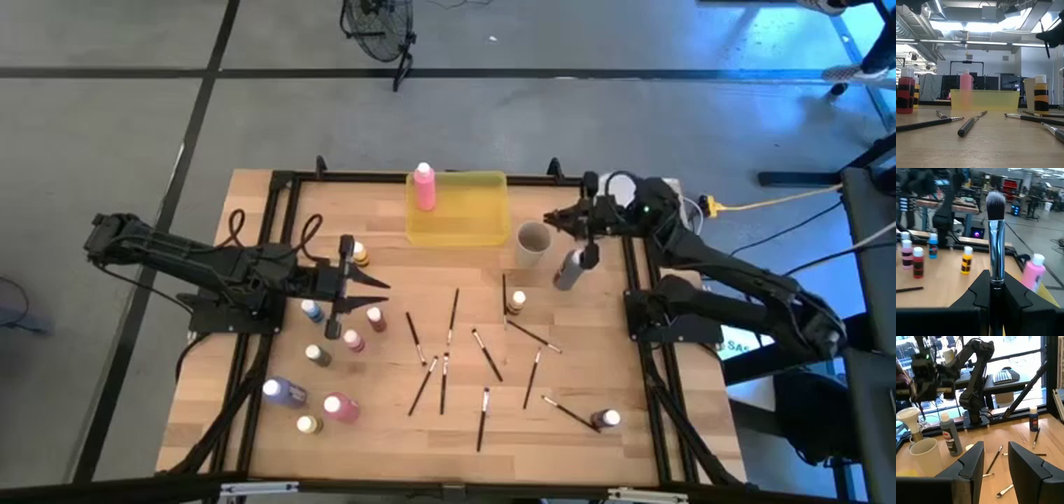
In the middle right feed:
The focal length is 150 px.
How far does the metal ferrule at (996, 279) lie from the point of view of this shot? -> I'd say 8 cm.
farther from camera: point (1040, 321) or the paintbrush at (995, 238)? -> The paintbrush at (995, 238) sits farther back.
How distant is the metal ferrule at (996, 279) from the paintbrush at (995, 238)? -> That's roughly 2 cm.
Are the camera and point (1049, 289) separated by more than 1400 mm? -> Yes
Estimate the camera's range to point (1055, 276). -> 241 cm.
